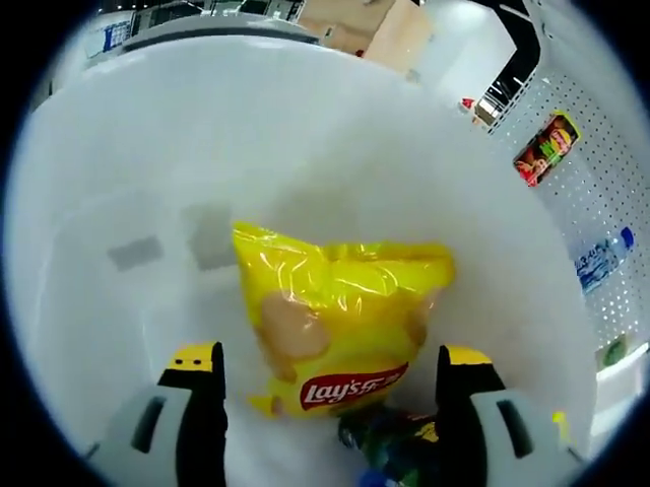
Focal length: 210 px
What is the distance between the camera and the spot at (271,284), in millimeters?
86 millimeters
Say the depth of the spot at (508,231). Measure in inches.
3.7 inches
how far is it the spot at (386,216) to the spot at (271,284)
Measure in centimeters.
9.6 centimeters
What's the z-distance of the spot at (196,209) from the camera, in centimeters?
12.5 centimeters
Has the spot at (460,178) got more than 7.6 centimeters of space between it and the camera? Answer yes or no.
Yes
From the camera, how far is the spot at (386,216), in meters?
0.149 meters
